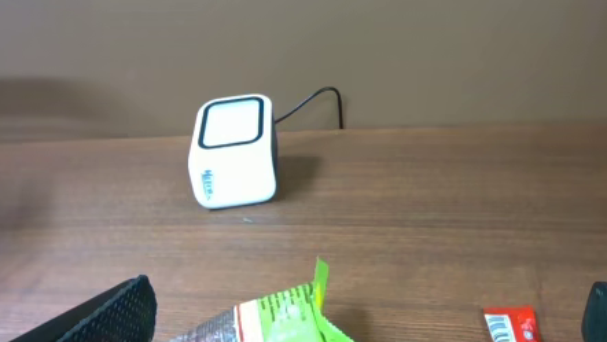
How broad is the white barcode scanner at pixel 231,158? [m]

0.093 m

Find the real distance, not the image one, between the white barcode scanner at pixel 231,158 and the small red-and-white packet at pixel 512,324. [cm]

31.4 cm

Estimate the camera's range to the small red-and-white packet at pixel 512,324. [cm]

30.3 cm

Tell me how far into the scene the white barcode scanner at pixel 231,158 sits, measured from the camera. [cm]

47.0 cm

